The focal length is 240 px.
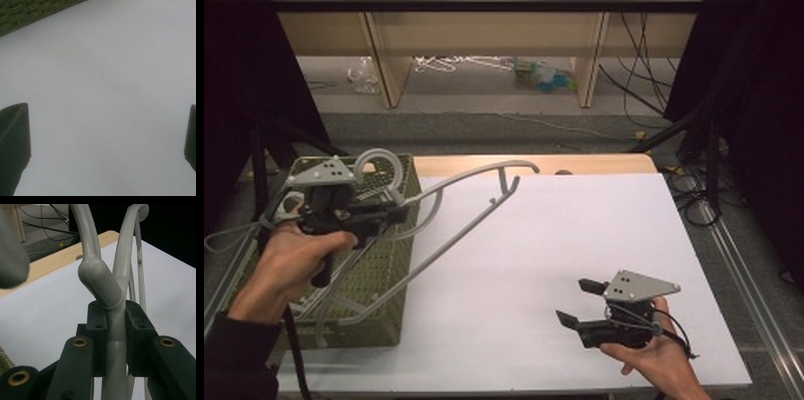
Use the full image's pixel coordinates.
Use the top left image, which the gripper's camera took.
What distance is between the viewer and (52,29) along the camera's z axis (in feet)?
1.229

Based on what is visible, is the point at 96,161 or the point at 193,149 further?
the point at 96,161

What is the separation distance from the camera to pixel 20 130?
0.089m

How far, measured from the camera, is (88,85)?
0.289 metres

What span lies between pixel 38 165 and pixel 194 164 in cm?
15.3

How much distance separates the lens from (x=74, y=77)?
0.982 ft

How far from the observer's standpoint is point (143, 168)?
0.711 feet

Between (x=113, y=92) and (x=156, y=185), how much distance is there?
0.115m

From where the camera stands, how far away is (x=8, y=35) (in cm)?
36.5

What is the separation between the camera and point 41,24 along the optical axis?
38.7 cm

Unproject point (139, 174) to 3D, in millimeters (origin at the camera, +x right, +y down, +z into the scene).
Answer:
(36, 67, 213)

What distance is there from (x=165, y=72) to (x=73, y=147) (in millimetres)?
152

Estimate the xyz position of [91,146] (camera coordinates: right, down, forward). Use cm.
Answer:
(-0.7, 4.6, 23.3)

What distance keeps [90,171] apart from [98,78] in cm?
12.2

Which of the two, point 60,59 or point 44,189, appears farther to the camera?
point 60,59

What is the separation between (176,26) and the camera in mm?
379

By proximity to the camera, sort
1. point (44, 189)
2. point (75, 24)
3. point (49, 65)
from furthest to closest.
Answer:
point (75, 24), point (49, 65), point (44, 189)
